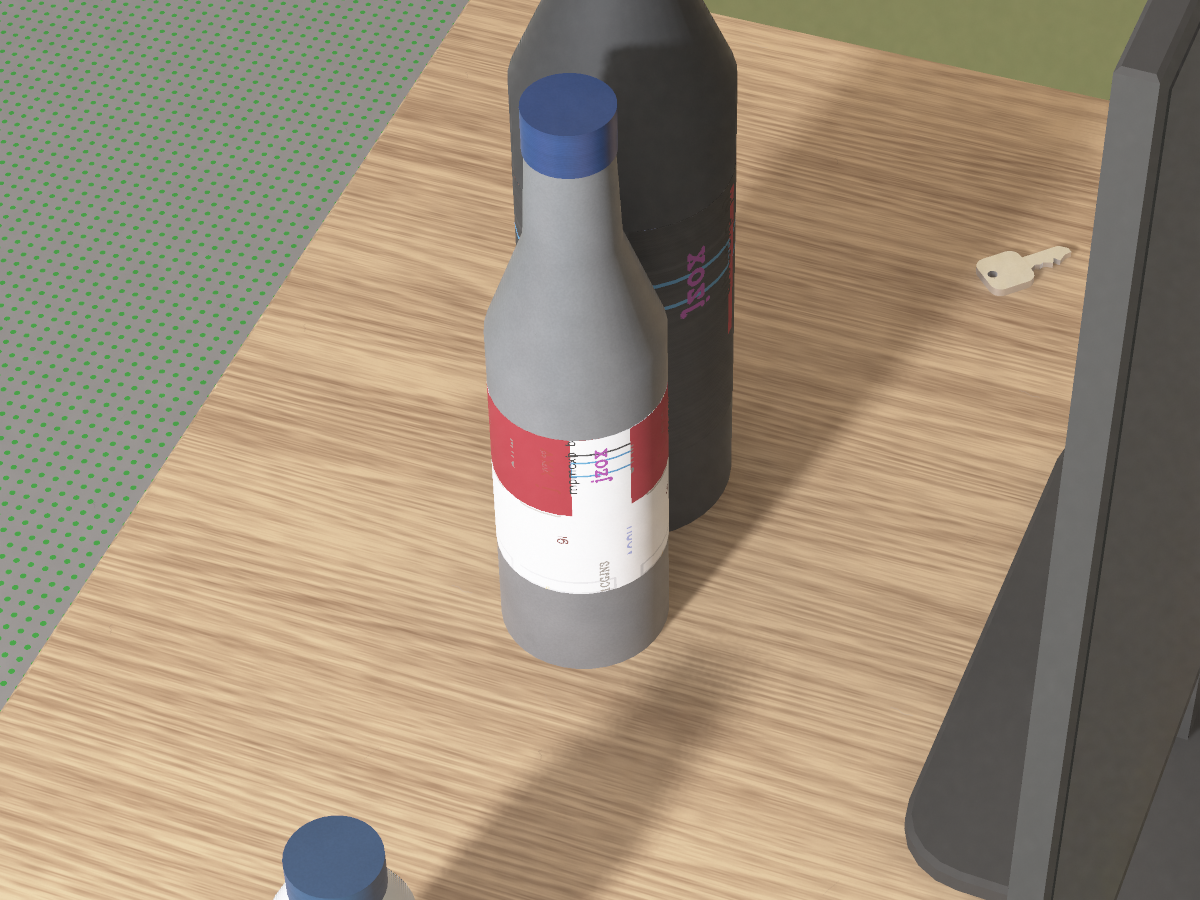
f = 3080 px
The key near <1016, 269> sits one hundred twenty-one centimetres from the camera.
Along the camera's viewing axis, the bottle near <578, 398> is ninety-nine centimetres out.
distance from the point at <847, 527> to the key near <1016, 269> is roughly fifteen centimetres
